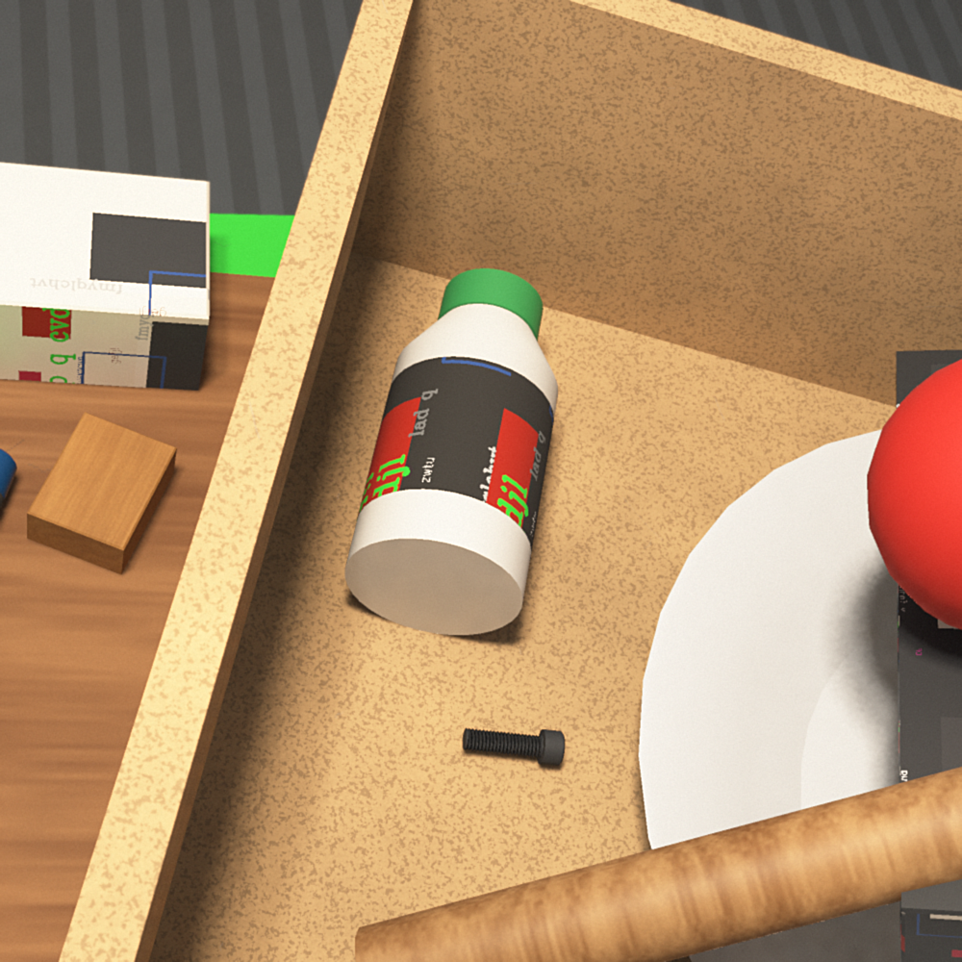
[INFO] excess range of the block located at (x=101, y=493) relative to the point at (x=629, y=939): 2.7 inches.
[INFO] viewer distance to the bolt located at (x=518, y=744): 16.5 inches.
[INFO] camera-to-bottle located at (x=459, y=465) distance: 16.2 inches.
